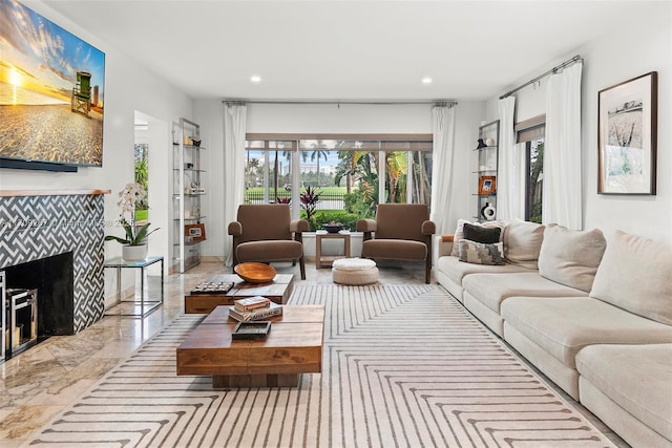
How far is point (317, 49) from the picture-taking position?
4.51 meters

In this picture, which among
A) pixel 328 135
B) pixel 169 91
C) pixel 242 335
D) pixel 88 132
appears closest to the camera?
pixel 242 335

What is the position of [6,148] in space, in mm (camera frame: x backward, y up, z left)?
(-2875, 460, 2005)

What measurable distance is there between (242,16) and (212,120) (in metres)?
3.59

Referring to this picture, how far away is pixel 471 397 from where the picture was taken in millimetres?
2449

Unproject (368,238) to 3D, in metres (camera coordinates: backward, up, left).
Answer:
(-6.25, -0.19, -0.42)

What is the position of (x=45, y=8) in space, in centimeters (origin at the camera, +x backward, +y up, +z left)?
(-346, 158, 213)

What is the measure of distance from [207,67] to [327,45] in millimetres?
1590

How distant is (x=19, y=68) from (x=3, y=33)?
218mm

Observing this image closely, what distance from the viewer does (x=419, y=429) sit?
6.91ft

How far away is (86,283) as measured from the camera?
3779 millimetres

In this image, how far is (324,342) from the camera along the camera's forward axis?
3.34 metres

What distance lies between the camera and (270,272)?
4.04 metres

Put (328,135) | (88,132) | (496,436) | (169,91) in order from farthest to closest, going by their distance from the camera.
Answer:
(328,135)
(169,91)
(88,132)
(496,436)

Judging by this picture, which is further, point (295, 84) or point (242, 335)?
point (295, 84)

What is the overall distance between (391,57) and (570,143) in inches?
74.8

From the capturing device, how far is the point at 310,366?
2.41 m

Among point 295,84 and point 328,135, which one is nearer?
point 295,84

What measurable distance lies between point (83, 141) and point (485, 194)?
16.2 ft

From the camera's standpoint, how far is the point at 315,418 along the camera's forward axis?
221 centimetres

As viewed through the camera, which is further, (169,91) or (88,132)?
(169,91)

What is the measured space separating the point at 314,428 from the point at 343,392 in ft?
1.34

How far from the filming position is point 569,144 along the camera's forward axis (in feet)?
14.3
